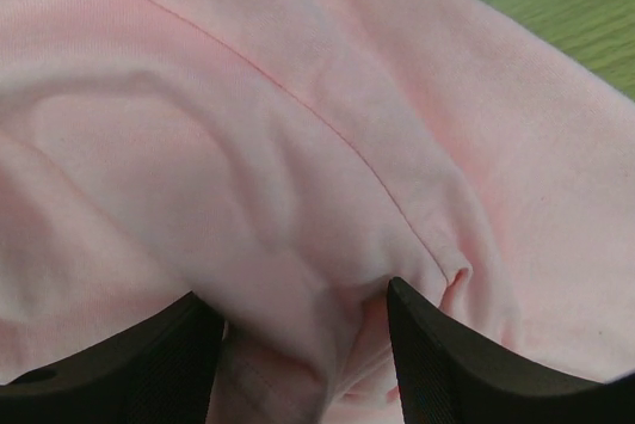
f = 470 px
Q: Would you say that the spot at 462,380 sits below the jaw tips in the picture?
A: Yes.
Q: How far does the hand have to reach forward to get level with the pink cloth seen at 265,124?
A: Around 0.9 inches forward.
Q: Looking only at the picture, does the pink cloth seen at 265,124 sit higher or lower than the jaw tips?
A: In the picture, the pink cloth seen at 265,124 appears higher than the jaw tips.
